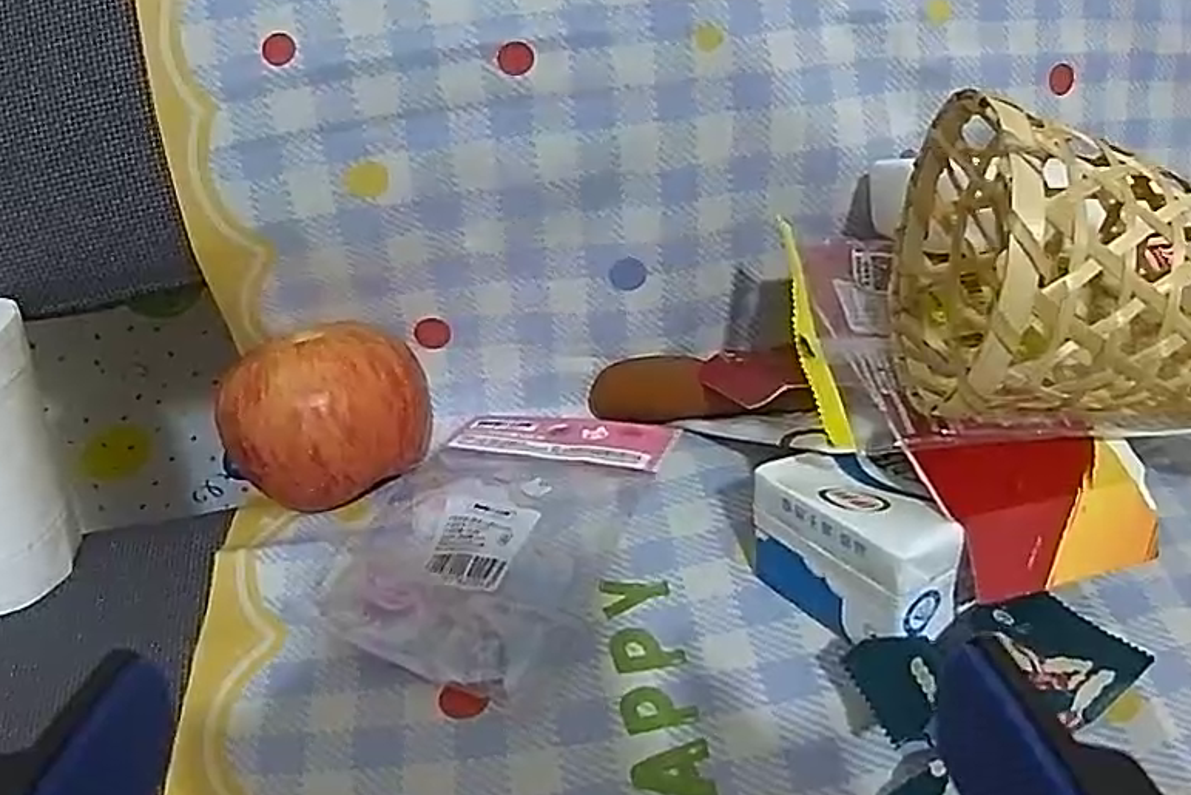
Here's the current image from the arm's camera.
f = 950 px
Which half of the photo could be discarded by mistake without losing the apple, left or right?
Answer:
right
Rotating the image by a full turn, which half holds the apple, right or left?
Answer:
left
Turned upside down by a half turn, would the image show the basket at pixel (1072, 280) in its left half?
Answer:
yes
